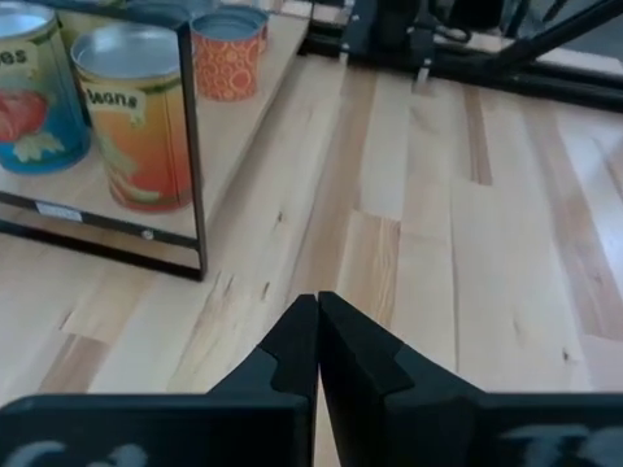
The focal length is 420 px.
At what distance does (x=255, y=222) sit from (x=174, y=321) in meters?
0.112

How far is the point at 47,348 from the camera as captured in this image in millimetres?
253

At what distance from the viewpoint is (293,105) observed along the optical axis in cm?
49.7

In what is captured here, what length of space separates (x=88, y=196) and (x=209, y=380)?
0.154m

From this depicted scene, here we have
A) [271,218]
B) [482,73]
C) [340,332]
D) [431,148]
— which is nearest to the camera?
[340,332]

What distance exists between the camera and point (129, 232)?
28.1cm

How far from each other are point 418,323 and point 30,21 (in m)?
0.323

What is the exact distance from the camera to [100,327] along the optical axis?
268 millimetres

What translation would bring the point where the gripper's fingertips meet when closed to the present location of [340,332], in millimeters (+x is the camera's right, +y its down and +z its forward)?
(5, -1, -29)

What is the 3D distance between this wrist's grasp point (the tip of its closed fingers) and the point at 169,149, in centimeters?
17.9

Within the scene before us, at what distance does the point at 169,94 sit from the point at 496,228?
1.005 feet

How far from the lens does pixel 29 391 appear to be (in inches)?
9.20

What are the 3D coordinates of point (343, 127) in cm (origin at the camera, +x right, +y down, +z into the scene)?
(3.4, -11.8, 47.7)

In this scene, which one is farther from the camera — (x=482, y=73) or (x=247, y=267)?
(x=482, y=73)

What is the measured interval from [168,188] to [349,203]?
0.579ft

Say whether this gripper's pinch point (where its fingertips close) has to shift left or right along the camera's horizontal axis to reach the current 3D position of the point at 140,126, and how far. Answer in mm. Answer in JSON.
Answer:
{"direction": "left", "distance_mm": 98}

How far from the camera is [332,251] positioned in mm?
348

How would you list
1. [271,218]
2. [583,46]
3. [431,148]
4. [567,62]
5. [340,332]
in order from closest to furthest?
[340,332], [271,218], [431,148], [567,62], [583,46]

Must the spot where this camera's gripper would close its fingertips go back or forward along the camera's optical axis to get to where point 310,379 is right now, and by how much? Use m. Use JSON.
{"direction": "back", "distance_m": 0.046}

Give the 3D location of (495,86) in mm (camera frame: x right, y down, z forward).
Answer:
(247, -200, 592)

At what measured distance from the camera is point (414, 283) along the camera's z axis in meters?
0.336

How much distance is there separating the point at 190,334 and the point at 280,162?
0.205m

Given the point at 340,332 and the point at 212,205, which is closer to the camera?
the point at 340,332

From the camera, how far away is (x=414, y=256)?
0.356 m

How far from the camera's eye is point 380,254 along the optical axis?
35.2cm

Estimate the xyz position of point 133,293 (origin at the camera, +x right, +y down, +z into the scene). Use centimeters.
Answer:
(-12.8, 4.3, 29.0)

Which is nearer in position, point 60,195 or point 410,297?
point 60,195
